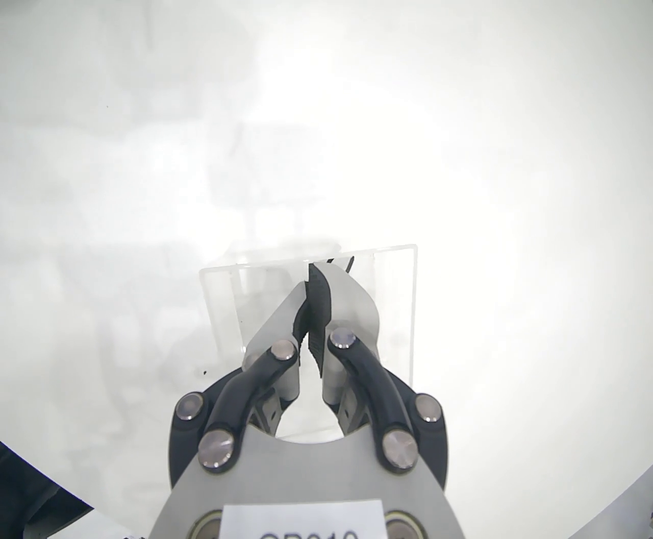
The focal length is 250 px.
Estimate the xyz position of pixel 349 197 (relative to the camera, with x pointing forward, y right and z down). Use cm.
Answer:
(14.3, 2.1, -4.3)

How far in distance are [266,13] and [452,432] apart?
1.042ft

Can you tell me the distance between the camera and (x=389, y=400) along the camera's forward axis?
2.63 inches

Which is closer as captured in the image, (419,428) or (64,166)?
(419,428)

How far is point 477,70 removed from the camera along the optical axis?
0.433ft

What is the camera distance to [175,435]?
6.4 centimetres

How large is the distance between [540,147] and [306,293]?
0.187 m

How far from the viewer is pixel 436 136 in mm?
139

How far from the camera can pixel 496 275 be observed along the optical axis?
0.169m

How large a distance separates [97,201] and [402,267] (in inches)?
7.05

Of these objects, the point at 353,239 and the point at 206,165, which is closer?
the point at 206,165

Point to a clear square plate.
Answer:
(392, 305)

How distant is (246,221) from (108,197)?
2.83 inches

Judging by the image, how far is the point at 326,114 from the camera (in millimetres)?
129

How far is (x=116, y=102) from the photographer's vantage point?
0.375 ft

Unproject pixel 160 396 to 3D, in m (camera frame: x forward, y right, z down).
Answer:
(0.159, -0.099, 0.082)

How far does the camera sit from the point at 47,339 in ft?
0.457

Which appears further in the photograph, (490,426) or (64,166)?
(490,426)
